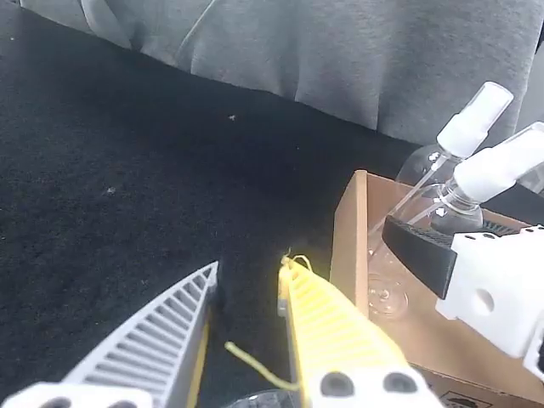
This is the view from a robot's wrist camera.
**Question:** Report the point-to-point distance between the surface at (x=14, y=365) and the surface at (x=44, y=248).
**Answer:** About 0.078 m.

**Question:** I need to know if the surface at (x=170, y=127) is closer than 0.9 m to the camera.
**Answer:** yes

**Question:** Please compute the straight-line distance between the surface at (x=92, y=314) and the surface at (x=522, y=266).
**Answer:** Looks like 0.217 m.

